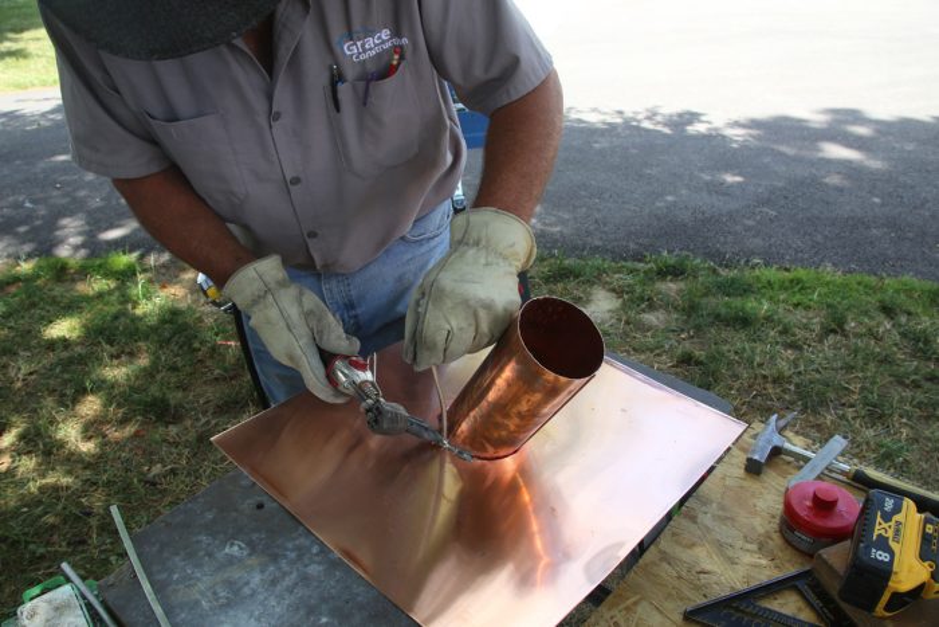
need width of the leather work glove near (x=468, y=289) about 10.6 centimeters
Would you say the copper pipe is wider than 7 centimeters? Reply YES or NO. YES
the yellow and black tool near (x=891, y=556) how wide about 8.7 centimeters
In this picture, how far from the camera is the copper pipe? about 92.9 centimeters
